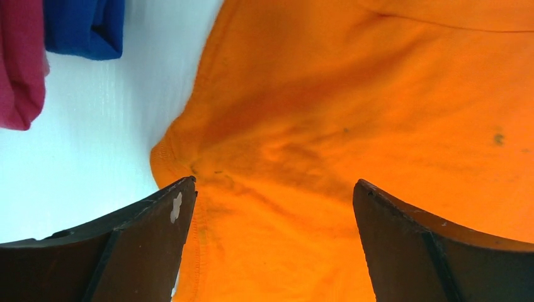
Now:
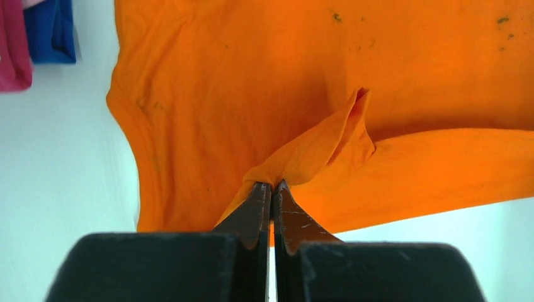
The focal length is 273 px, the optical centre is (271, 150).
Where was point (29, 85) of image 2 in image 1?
[39, 112]
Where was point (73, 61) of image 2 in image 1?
[118, 55]
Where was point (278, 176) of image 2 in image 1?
moved
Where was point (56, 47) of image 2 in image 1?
[93, 28]
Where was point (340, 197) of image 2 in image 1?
hidden
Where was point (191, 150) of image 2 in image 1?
[253, 202]
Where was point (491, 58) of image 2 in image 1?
out of view
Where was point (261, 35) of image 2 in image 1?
[411, 84]
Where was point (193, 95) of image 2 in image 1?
[281, 138]
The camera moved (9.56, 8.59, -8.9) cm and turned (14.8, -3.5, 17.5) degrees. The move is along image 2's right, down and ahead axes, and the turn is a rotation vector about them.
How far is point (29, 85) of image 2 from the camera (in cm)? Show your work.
Same point in image 1: (39, 112)
Lens distortion: small
Corrected for the turn = (39, 112) rotated by (-14.8, 3.5, -17.5) degrees = (70, 250)
Parallax in y = 250 − 85 = 165 px
Pixels from centre = 250 − 150 = 100 px
Depth = (focal length × move down − pixels from centre × move ahead) ÷ parallax = (273 × 8.59 − 100 × (-8.9)) ÷ 165 = (2345.07 − (-890)) ÷ 165 = 3235.07 ÷ 165 = 19.6 cm
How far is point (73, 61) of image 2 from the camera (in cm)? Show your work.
Same point in image 1: (118, 55)
Lens distortion: small
Corrected for the turn = (118, 55) rotated by (-14.8, 3.5, -17.5) degrees = (134, 174)
Parallax in y = 174 − 61 = 113 px
Pixels from centre = 174 − 150 = 24 px
Depth = (focal length × move down − pixels from centre × move ahead) ÷ parallax = (273 × 8.59 − 24 × (-8.9)) ÷ 113 = (2345.07 − (-213.6)) ÷ 113 = 2558.67 ÷ 113 = 22.6 cm
